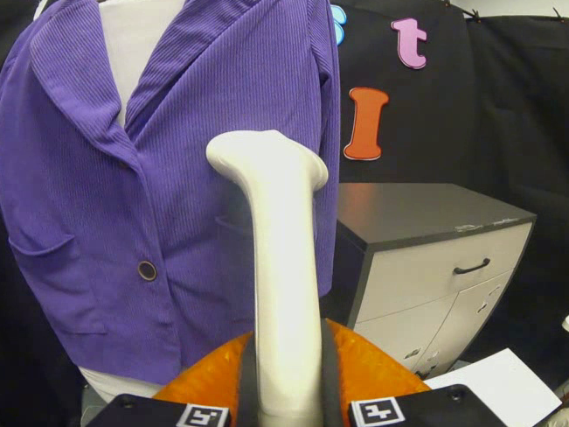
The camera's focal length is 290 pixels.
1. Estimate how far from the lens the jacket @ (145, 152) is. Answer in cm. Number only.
24.9
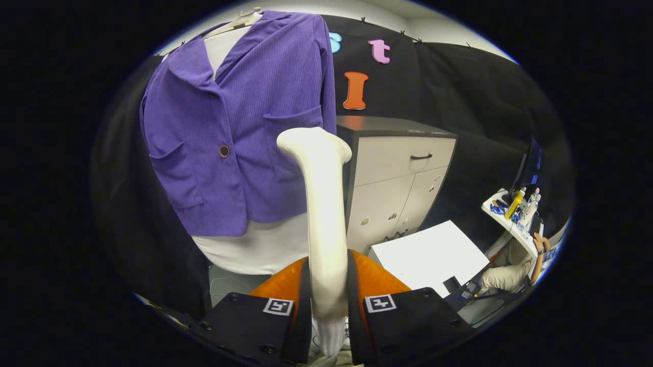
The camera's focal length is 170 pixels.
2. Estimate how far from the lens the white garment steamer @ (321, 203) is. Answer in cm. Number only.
12.9
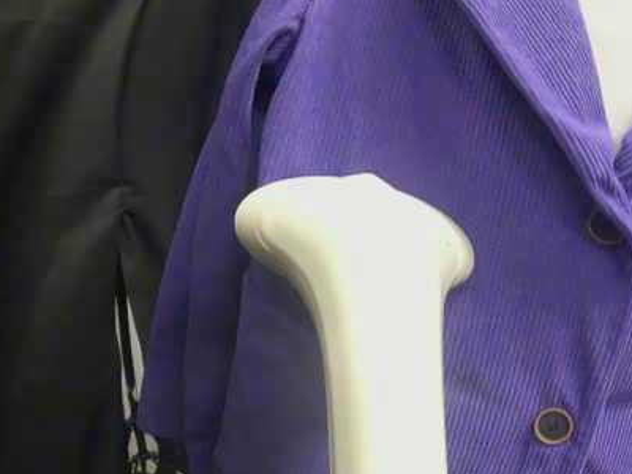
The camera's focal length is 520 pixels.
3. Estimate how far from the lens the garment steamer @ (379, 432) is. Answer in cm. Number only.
11.6
